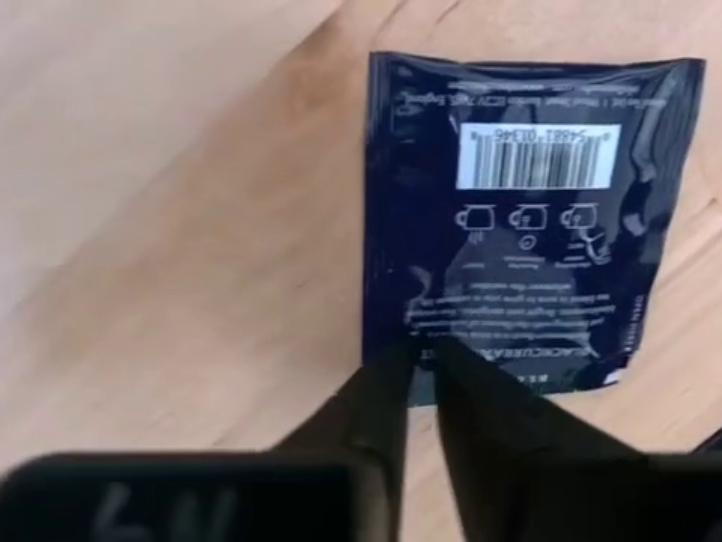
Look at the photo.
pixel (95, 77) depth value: 6.7 centimetres
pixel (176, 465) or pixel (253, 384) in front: pixel (176, 465)
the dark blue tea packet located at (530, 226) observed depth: 9.2 centimetres
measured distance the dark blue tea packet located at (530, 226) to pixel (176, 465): 7.6 centimetres
